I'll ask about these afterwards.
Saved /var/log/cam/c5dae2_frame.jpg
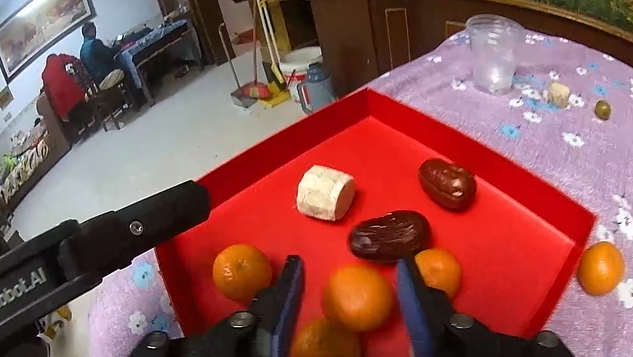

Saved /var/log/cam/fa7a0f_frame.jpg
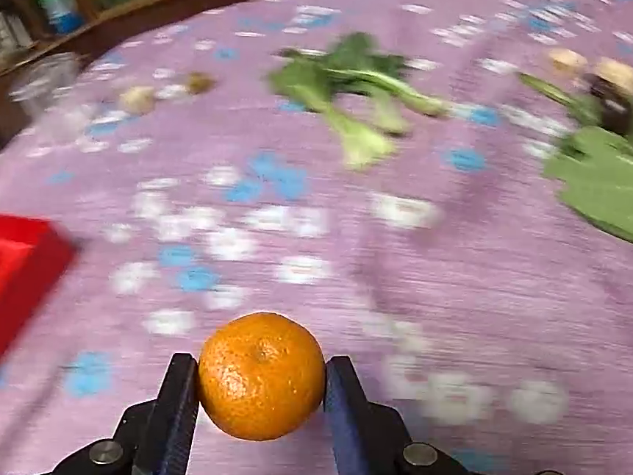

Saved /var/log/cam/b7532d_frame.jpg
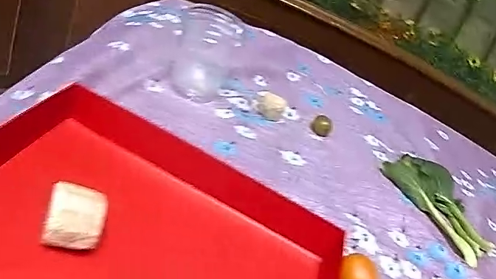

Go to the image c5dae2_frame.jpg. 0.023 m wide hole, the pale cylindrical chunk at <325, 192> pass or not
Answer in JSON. {"answer": false}
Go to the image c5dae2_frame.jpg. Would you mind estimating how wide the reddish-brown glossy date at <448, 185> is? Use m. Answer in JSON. {"answer_m": 0.031}
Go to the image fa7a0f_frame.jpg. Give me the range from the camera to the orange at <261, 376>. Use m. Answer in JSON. {"answer_m": 0.108}
